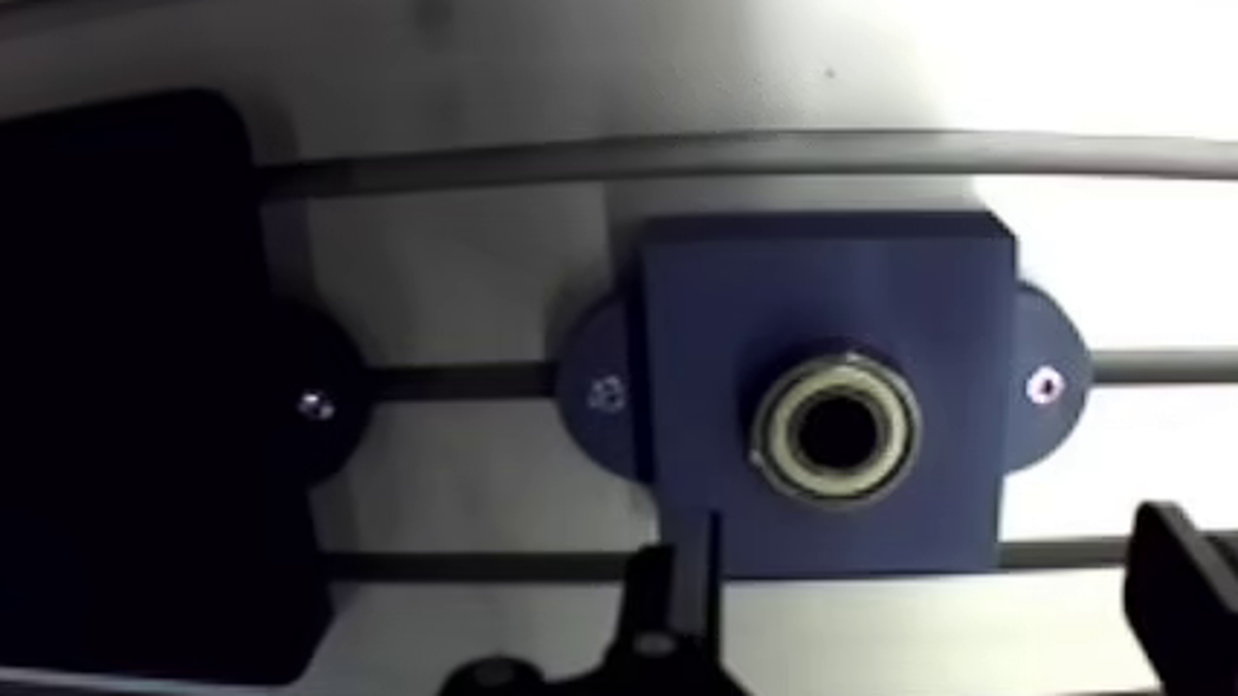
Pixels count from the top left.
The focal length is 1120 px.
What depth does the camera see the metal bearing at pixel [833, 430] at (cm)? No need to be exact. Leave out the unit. 23
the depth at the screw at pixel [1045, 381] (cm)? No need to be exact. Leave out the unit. 24
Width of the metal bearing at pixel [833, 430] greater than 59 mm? No.
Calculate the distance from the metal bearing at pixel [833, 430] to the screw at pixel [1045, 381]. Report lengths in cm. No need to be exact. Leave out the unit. 5
